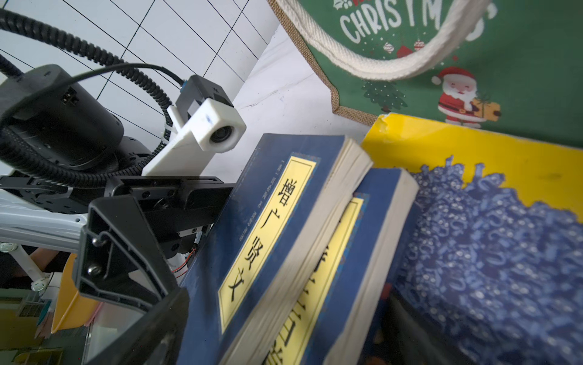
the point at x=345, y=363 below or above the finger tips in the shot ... below
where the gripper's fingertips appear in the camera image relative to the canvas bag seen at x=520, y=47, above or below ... below
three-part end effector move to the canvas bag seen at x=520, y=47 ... right 124 millimetres / up 99 millimetres / forward 64 millimetres
